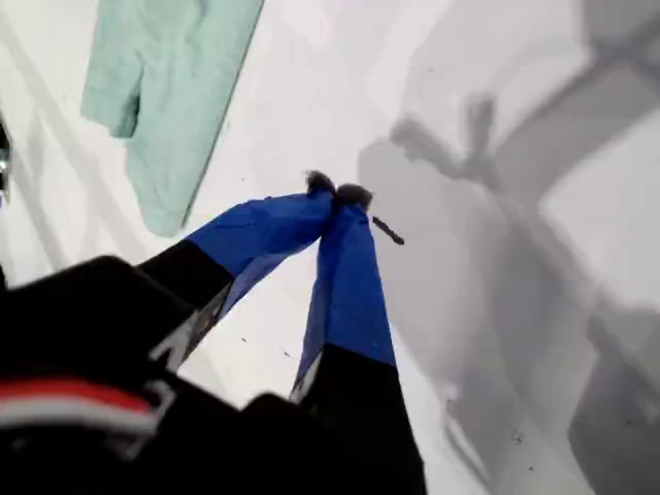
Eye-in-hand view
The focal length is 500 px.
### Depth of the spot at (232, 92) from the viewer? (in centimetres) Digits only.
27.5

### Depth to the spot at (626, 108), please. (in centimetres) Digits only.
14.3

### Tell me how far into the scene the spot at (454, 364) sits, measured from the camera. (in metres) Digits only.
0.201

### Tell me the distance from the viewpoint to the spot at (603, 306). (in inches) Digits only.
6.2

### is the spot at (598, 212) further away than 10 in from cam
no

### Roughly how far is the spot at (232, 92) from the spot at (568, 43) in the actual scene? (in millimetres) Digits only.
176

